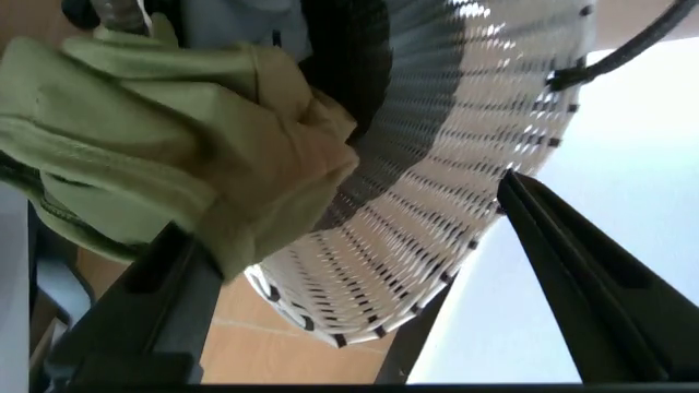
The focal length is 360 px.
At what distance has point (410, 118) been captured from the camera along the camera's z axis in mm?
470

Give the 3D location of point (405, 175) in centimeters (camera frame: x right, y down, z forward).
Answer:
(7.0, -2.7, 42.4)

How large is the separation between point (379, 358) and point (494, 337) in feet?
0.961

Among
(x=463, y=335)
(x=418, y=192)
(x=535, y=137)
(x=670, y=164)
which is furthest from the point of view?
(x=463, y=335)

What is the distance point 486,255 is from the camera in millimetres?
752

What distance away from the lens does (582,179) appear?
649mm

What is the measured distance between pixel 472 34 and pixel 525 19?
7.0 centimetres

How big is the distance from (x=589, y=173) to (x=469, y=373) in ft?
1.483

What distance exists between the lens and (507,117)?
0.341 metres

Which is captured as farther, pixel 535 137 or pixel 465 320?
pixel 465 320

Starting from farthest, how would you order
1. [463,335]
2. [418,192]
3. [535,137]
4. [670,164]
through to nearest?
[463,335] > [670,164] > [418,192] > [535,137]

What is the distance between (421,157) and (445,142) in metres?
0.034

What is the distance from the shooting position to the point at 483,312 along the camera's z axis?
0.722 meters

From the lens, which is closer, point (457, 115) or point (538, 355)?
point (457, 115)

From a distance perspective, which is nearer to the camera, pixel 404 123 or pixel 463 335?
pixel 404 123

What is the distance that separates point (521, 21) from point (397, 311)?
278mm

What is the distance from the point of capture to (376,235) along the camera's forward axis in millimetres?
383

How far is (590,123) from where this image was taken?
26.34 inches

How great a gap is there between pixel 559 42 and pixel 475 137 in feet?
0.369

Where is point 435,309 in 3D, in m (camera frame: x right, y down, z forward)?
(0.201, 0.255, 0.807)

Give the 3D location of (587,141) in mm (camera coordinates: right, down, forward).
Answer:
(455, -107, 665)

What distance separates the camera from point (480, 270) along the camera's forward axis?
2.474 ft

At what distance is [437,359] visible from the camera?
2.564ft
